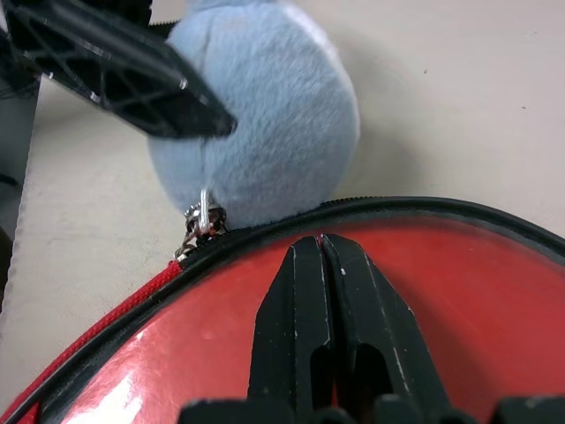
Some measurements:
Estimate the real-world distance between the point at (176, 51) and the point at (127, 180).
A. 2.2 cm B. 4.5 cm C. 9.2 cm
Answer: C
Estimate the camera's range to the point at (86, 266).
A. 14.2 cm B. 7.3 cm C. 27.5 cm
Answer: A
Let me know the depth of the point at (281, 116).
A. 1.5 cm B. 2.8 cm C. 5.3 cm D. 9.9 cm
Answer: D
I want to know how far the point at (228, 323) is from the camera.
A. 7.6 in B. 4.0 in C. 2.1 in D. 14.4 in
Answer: B
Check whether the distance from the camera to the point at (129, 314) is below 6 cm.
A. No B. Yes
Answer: A
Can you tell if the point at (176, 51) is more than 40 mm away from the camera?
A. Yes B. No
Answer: A
